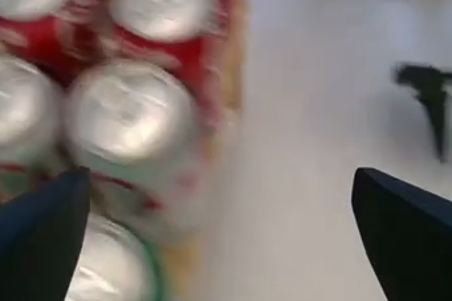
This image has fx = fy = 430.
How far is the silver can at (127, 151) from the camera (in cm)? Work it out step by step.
Actual size ≈ 6.5 cm
Opposite edges: (74, 158), (202, 143)
Size in pixels = √((202 − 74)² + (158 − 143)²) = 129 px
Depth = focal length × actual size / size in pixels = 430 × 6.5 / 129 = 21.7 cm
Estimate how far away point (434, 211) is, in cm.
7.8
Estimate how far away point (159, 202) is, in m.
0.225
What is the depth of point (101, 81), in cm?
21.2
